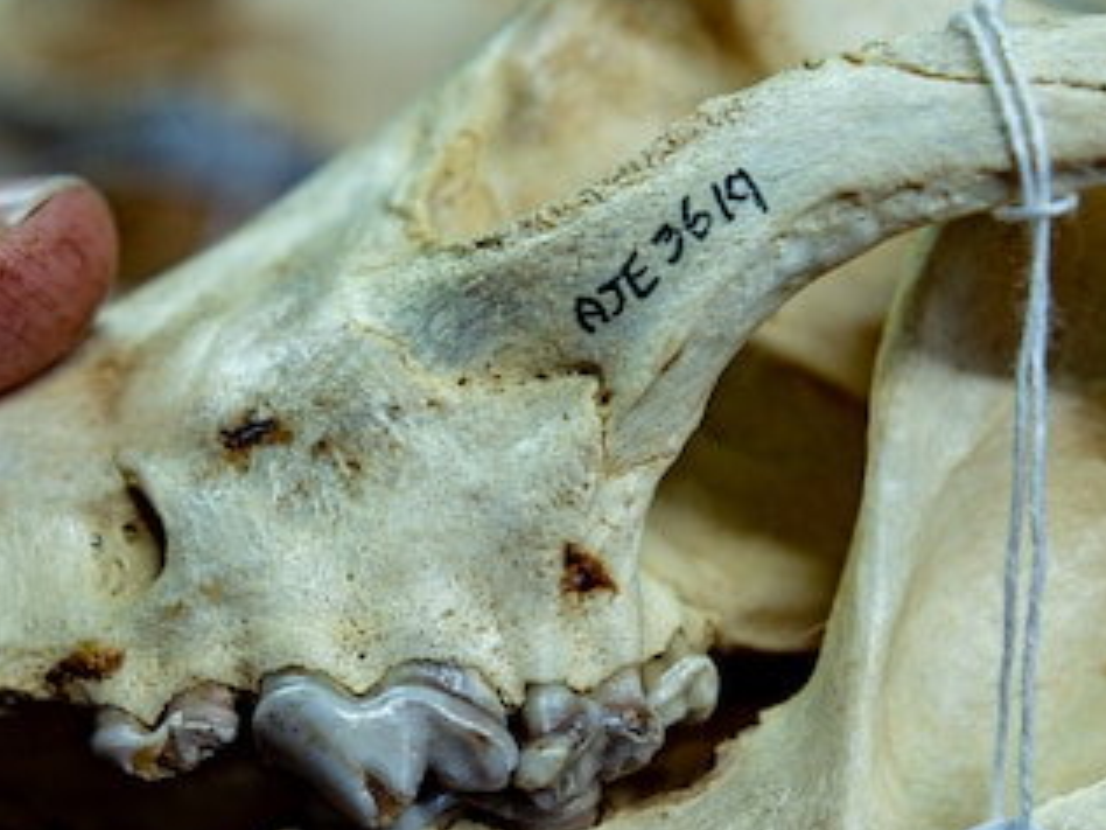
Are the camera and the tooth row at (474,744) more than 58cm apart?
nope

the depth at the animal skull at (460,653), in centimeters? A rough figure will do. Tell me briefly.
Somewhere near 28cm.

Q: distance between the spot at (323,446) and the animal skull at (460,653), in centimeters? A rough figure will do. Answer in a sentence.
The distance is about 2cm.

Tell me the distance from the camera to the tag string. (in centimeters) A rough figure will do. Tell me briefly.
Roughly 27cm from the viewpoint.

